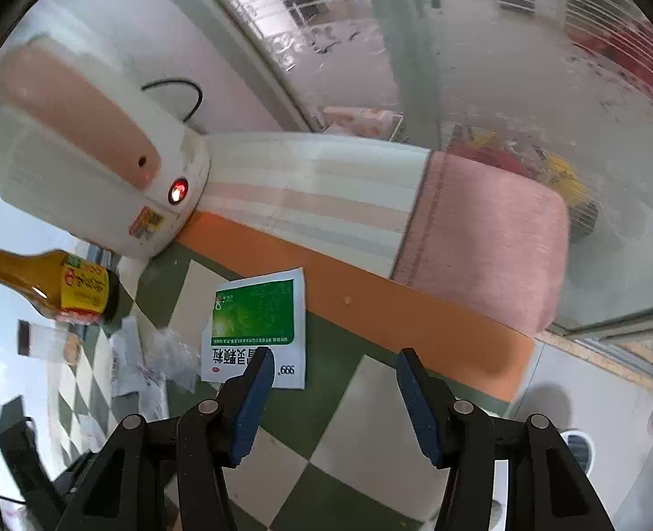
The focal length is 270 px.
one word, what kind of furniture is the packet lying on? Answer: Table
Work out how far pixel 510,89 is from the camera's viewpoint. (in m) Answer: I'd say 0.172 m.
Pixel 392,337 to the pink cushion at 482,240, how far? (in m) Answer: Close to 0.068 m.
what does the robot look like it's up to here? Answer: It looks like the grippers are reaching in to handle the packet in front of them.
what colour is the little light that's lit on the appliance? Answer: The lit light is red.
Between pixel 216,354 and the pink cushion at 482,240, what's closest to the camera? Answer: Looks like the pink cushion at 482,240.
